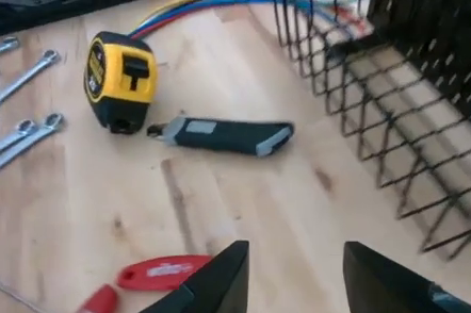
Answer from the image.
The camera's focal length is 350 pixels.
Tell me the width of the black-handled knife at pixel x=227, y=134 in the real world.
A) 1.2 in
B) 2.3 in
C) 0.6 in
A) 1.2 in
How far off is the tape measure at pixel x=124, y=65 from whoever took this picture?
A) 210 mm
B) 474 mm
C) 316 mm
C) 316 mm
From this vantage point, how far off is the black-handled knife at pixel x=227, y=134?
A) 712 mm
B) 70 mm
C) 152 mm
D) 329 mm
D) 329 mm
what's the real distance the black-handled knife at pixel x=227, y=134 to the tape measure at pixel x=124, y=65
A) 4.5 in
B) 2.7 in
A) 4.5 in
